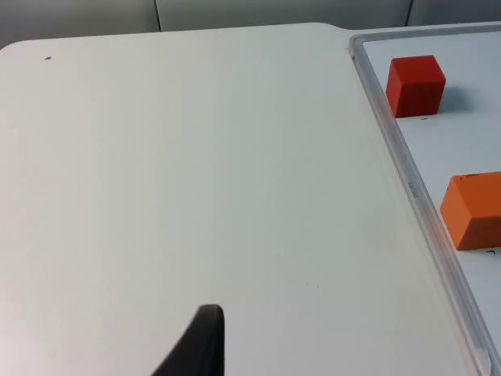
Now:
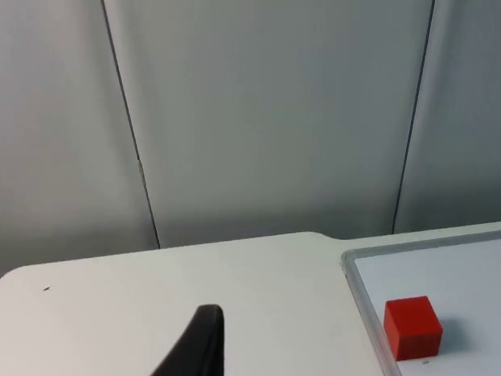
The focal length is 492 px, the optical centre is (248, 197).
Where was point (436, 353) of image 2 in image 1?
[436, 111]
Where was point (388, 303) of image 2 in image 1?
[393, 60]
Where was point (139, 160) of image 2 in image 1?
out of view
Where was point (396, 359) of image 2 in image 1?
[396, 115]
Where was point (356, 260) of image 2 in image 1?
[365, 43]
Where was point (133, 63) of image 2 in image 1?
out of view
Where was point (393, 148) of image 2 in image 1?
out of view
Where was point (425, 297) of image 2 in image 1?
[432, 56]
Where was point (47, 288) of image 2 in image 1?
[47, 58]
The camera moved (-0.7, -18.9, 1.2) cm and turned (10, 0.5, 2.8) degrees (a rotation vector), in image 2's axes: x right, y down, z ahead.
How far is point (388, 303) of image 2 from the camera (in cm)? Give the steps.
Match in image 1: (393, 60)
Lens distortion: small
Corrected for the turn = (393, 60) rotated by (-10, -0.5, -2.8) degrees = (379, 143)
Parallax in y = 143 - 303 = -160 px
Pixels from centre = 143 - 197 = -54 px
Depth = (focal length * move down - pixels from centre * move ahead) / parallax = (492 * (-18.9) - (-54) * 1.2) / (-160) = (-9298.8 - (-64.8)) / (-160) = -9234 / (-160) = 57.7 cm
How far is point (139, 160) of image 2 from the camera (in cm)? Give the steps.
Match in image 1: out of view, so can't triangulate
Depth: about 72.9 cm
